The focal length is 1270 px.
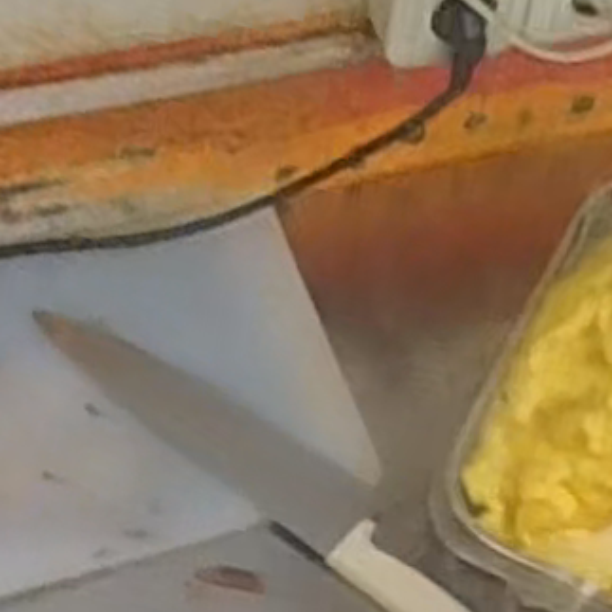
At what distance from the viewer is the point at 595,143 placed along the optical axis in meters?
0.944

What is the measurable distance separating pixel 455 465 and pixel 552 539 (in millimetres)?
68

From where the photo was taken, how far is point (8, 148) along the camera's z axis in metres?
0.784

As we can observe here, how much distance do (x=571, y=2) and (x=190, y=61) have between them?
0.223m

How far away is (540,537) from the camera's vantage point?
684mm

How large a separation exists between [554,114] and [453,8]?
0.708 ft

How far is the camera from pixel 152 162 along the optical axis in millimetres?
834

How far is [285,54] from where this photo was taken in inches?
30.99

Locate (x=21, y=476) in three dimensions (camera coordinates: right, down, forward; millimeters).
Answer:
(-171, 103, 763)

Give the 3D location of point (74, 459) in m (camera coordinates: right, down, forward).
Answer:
(-0.141, 0.093, 0.771)

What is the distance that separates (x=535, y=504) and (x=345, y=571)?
114 millimetres

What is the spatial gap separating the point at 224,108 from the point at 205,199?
0.082 m

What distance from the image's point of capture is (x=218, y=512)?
29.49 inches

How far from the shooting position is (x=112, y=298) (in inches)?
33.21

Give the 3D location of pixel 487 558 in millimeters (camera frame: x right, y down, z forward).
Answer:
(101, 139, 694)

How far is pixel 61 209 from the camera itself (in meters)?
0.846

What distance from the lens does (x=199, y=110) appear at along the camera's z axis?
80.8 centimetres

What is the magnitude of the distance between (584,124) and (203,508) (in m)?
0.400
